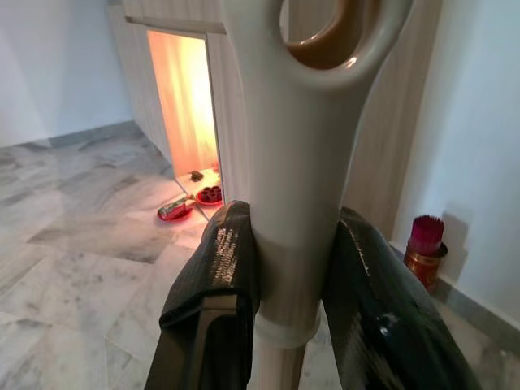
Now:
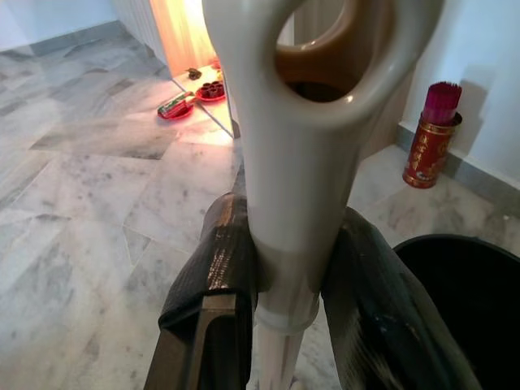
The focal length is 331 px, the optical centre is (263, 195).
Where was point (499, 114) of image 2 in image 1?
[482, 249]
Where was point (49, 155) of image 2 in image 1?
[44, 251]
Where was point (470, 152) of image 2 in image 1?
[458, 280]
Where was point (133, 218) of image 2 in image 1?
[118, 329]
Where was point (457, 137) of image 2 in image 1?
[444, 267]
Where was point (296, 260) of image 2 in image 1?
on the gripper
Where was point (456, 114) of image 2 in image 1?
[441, 245]
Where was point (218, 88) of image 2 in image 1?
[217, 193]
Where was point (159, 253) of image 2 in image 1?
[139, 374]
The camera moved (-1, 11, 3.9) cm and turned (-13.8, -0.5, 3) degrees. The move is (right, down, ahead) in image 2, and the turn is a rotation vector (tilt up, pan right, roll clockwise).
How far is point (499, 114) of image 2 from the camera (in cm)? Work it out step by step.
In image 1: (482, 249)
Lens distortion: small
With the camera's turn undone = (482, 249) rotated by (13.8, 0.5, -3) degrees = (485, 157)
Shift in y = 157 - 114 = 43 px
Pixels from centre = 157 - 195 = -38 px
Depth = (focal length * move down - pixels from centre * move ahead) / shift = (331 * 11 - (-38) * 3.9) / 43 = (3641 - (-148.2)) / 43 = 3789.2 / 43 = 88.1 cm
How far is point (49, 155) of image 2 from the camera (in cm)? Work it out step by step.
In image 1: (44, 251)
Lens distortion: small
With the camera's turn undone = (44, 251) rotated by (13.8, 0.5, -3) degrees = (53, 182)
Shift in y = 182 - 155 = 27 px
Pixels from centre = 182 - 195 = -13 px
Depth = (focal length * move down - pixels from centre * move ahead) / shift = (331 * 11 - (-13) * 3.9) / 27 = (3641 - (-50.7)) / 27 = 3691.7 / 27 = 136.7 cm
